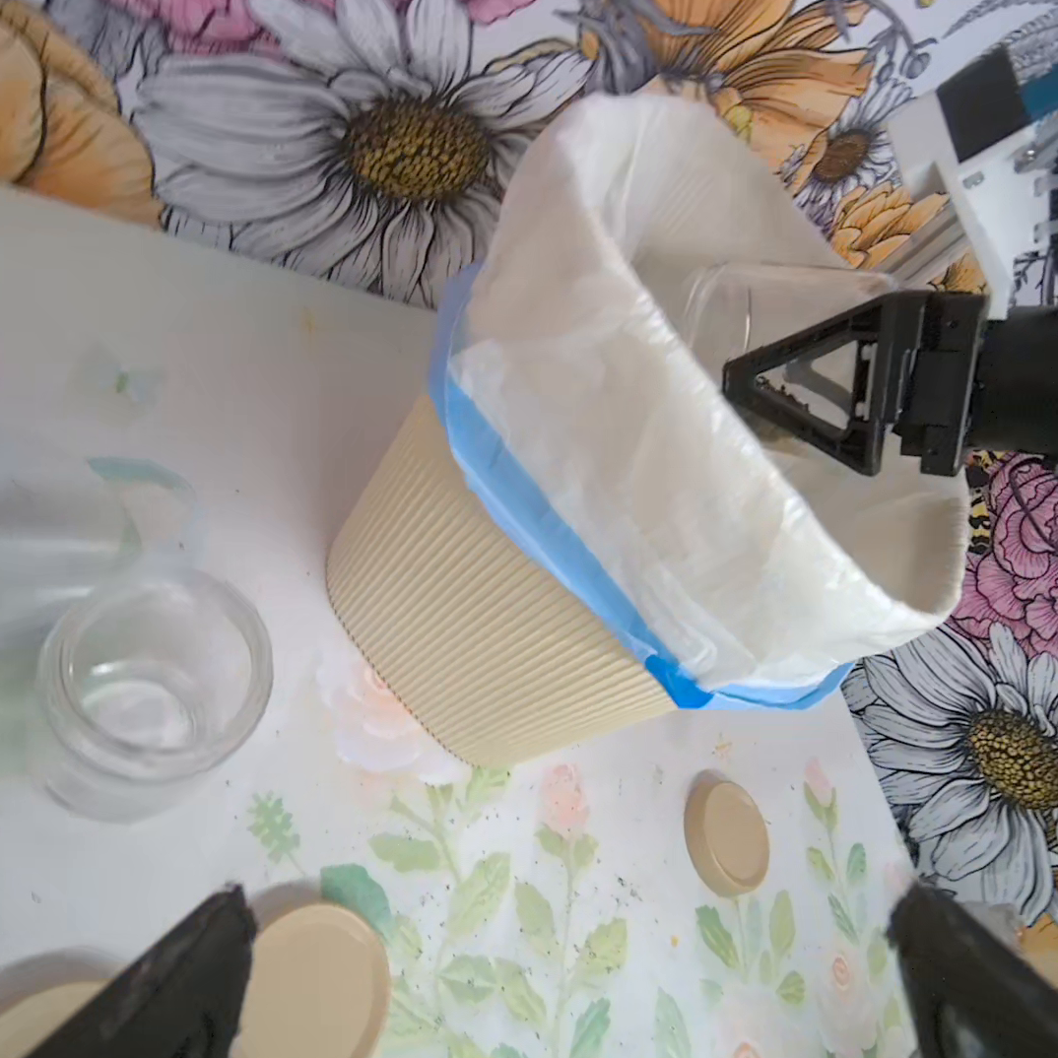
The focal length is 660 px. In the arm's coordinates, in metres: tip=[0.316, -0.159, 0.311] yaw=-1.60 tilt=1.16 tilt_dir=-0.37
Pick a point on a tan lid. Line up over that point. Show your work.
Tan lid: pixel (317, 980)
Going straight down, the gripper lands at: (165, 990)
Offset right in the picture ≈ 0.065 m
Offset up in the picture ≈ 0.005 m
Picture right, in the arm's axes = (cos(yaw), sin(yaw)) = (cos(-1.60), sin(-1.60)) = (-0.029, -1.000)
Picture up, in the arm's axes = (-sin(yaw), cos(yaw)) = (1.000, -0.029)
Move = offset right · picture right + offset up · picture up = 0.065 · (-0.029, -1.000) + 0.005 · (1.000, -0.029) = (0.003, -0.065) m
New position = tip + move = (0.316, -0.159) + (0.003, -0.065) = (0.319, -0.224) m
Distance to move = √(0.003² + (-0.065)²) = 0.065 m
Lined up to begin with (within 0.02 m)? 0.065 ≥ 0.02, so no
